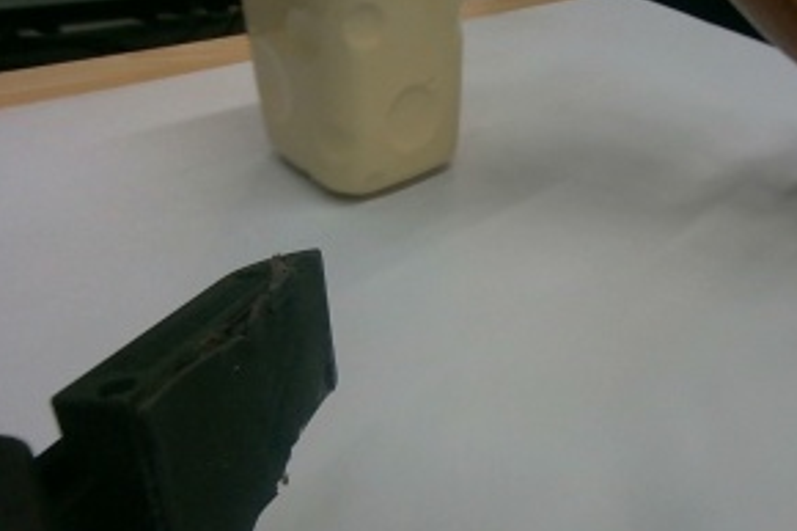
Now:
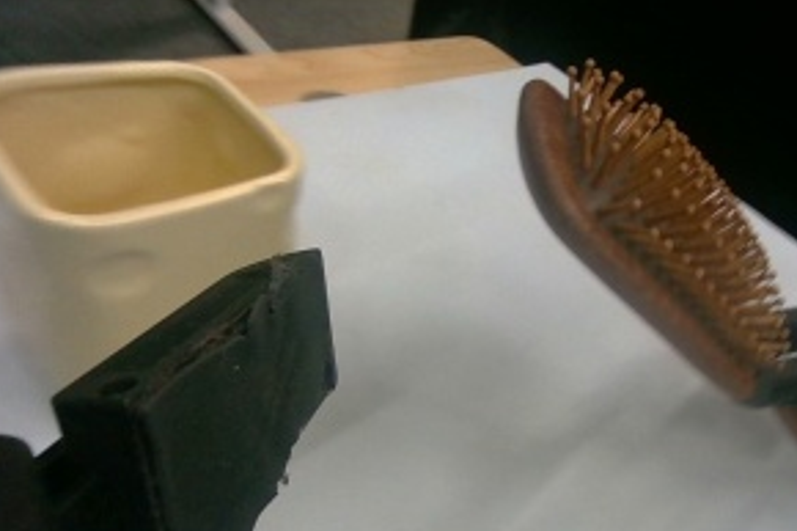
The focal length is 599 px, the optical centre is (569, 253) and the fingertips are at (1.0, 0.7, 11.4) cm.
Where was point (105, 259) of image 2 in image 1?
[353, 9]
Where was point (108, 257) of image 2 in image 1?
[355, 7]
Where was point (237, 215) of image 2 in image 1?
out of view
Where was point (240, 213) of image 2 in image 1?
out of view
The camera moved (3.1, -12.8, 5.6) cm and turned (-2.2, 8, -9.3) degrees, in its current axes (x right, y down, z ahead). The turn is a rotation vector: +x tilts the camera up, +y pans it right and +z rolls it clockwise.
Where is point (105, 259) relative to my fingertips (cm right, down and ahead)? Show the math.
In image 1: (353, 9)
Lens distortion: small
With the camera's turn undone = (353, 9) rotated by (2.2, -8, 9.3) degrees = (297, -75)
Shift in y = -75 − 259 = -334 px
Pixels from centre = -75 − 253 = -328 px
Depth = (focal length × move down − pixels from centre × move ahead) ÷ shift = (599 × (-12.8) − (-328) × 5.6) ÷ (-334) = (-7667.2 − (-1836.8)) ÷ (-334) = -5830.4 ÷ (-334) = 17.5 cm
Right of the camera = (x − centre x) × depth ÷ focal length = (105 − 569) × 17.5 ÷ 599 = -13.6 cm
Down from the camera = (y − centre y) × depth ÷ focal length = (259 − 253) × 17.5 ÷ 599 = 0.2 cm
From the fingertips = (right, down, depth) − fingertips = (-13.6, 0.2, 17.5) − (1.0, 0.7, 11.4) = (-14.6, -0.5, 6.1) cm
Would closing now pinch that exact spot? no
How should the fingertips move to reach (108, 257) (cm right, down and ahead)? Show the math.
In image 1: (355, 7)
Lens distortion: small
With the camera's turn undone = (355, 7) rotated by (2.2, -8, 9.3) degrees = (300, -77)
Shift in y = -77 − 257 = -334 px
Pixels from centre = -77 − 253 = -330 px
Depth = (focal length × move down − pixels from centre × move ahead) ÷ shift = (599 × (-12.8) − (-330) × 5.6) ÷ (-334) = (-7667.2 − (-1848)) ÷ (-334) = -5819.2 ÷ (-334) = 17.4 cm
Right of the camera = (x − centre x) × depth ÷ focal length = (108 − 569) × 17.4 ÷ 599 = -13.4 cm
Down from the camera = (y − centre y) × depth ÷ focal length = (257 − 253) × 17.4 ÷ 599 = 0.1 cm
From the fingertips = (right, down, depth) − fingertips = (-13.4, 0.1, 17.4) − (1.0, 0.7, 11.4) = (-14.4, -0.6, 6.0) cm
Would closing now pinch that exact spot? no
